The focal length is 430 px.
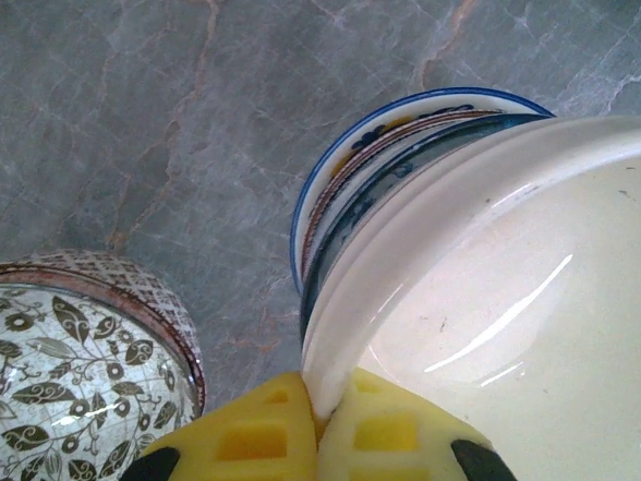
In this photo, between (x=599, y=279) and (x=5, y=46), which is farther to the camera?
(x=5, y=46)

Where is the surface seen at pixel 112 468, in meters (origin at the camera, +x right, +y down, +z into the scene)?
(-0.097, 0.107, 0.200)

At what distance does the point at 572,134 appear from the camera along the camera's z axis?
0.072 meters

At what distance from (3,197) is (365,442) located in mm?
217

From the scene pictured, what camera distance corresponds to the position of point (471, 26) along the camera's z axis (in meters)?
0.180

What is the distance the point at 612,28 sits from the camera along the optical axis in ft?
0.598

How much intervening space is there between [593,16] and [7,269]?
10.00 inches

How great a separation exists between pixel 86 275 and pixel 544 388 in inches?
6.40

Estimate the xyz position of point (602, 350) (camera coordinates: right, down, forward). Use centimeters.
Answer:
(8.6, 3.4, 13.0)

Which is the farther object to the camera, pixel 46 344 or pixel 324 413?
pixel 46 344

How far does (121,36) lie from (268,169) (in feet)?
0.272

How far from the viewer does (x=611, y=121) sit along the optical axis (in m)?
0.075

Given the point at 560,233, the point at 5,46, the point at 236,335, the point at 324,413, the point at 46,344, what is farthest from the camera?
the point at 236,335

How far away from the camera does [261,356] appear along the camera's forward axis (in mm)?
253

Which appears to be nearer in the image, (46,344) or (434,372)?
(434,372)

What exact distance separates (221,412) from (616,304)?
118 millimetres

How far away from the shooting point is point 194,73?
0.608 feet

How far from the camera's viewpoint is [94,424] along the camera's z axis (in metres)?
0.202

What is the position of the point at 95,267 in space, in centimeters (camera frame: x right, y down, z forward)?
(-8.7, 1.1, 16.5)

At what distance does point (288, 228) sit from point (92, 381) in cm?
12.3

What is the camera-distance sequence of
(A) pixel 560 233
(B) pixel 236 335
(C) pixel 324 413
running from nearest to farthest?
(C) pixel 324 413
(A) pixel 560 233
(B) pixel 236 335

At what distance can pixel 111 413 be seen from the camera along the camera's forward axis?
0.207m

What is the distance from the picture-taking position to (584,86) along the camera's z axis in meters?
0.192
